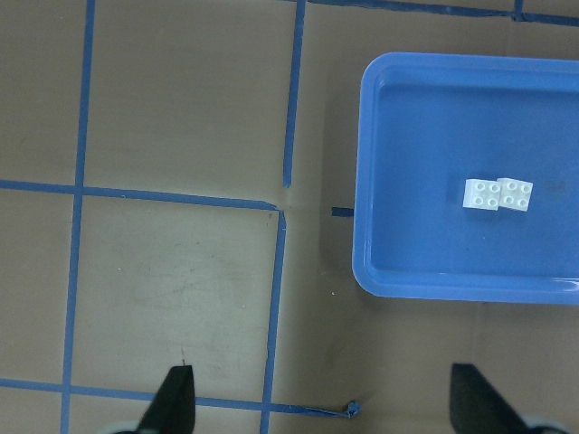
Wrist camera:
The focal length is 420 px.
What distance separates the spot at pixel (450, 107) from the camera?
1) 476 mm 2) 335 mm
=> 1)
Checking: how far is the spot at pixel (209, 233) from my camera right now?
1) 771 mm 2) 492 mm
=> 2)
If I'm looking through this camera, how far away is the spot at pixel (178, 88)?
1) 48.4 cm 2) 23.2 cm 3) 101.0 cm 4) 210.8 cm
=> 1)
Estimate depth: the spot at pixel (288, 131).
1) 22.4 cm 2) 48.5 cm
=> 2)
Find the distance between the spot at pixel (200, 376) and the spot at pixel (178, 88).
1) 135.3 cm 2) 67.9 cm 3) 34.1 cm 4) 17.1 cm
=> 3)
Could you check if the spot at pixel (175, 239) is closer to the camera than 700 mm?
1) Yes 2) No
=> 1)
